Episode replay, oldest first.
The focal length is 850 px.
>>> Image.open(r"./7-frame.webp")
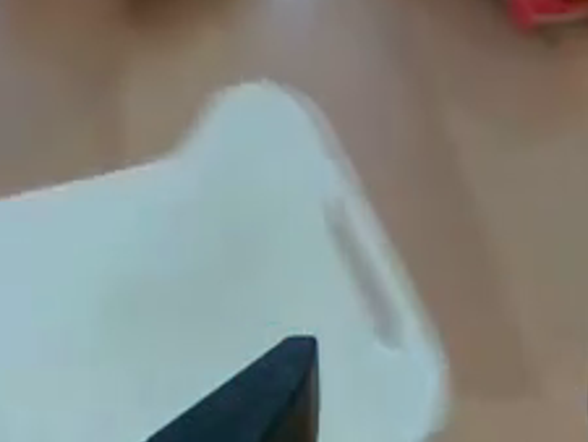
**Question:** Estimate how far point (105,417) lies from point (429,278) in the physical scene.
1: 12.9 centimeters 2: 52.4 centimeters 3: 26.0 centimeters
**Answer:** 1

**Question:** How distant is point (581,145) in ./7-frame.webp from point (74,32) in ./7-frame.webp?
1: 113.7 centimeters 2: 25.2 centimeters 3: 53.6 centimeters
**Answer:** 2

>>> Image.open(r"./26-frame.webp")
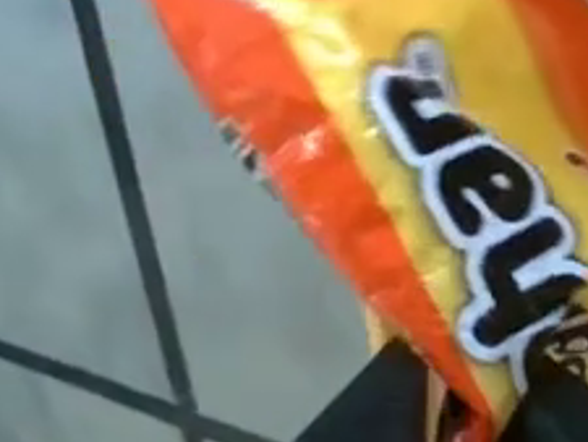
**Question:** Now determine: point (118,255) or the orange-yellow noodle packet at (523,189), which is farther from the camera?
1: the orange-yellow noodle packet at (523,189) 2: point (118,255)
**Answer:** 2

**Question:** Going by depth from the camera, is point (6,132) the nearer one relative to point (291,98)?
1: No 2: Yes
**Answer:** 1

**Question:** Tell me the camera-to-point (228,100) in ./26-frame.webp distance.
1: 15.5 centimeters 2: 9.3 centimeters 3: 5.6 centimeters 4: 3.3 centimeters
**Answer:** 2

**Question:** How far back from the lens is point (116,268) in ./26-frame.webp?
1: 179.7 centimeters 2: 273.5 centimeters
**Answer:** 1

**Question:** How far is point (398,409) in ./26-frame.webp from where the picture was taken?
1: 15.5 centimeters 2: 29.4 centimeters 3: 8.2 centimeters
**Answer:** 3

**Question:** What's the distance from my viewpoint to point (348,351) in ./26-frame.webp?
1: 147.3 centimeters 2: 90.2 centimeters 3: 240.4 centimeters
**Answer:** 1

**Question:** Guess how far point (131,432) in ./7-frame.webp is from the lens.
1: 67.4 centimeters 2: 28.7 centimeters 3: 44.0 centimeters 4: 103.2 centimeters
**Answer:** 2

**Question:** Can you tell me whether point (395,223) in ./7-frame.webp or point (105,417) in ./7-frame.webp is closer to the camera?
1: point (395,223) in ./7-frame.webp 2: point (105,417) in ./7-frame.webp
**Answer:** 2

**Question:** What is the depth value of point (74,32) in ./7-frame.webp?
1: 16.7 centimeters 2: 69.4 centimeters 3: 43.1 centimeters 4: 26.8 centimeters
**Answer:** 3

